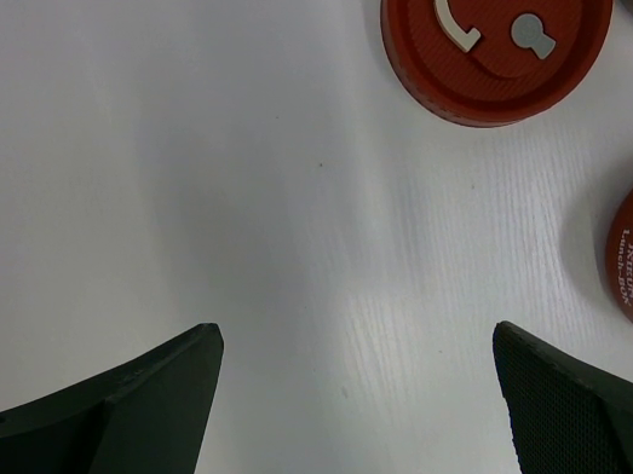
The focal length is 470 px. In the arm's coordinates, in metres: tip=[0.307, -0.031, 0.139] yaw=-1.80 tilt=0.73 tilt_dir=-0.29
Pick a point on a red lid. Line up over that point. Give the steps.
Red lid: pixel (487, 55)
Where the gripper would land: (343, 276)
Error right in the picture ≈ 0.073 m
Error up in the picture ≈ 0.116 m
Picture right, in the arm's axes = (cos(yaw), sin(yaw)) = (cos(-1.80), sin(-1.80)) = (-0.227, -0.974)
Picture up, in the arm's axes = (-sin(yaw), cos(yaw)) = (0.974, -0.227)
Move = error right * picture right + error up * picture up = 0.073 * (-0.227, -0.974) + 0.116 * (0.974, -0.227) = (0.096, -0.097) m
Goal = tip + move = (0.307, -0.031) + (0.096, -0.097) = (0.403, -0.128) m
Length of the move = sqrt(0.096^2 + (-0.097)^2) = 0.136 m
Lined up already (within 0.02 m)? 0.136 >= 0.02, so no
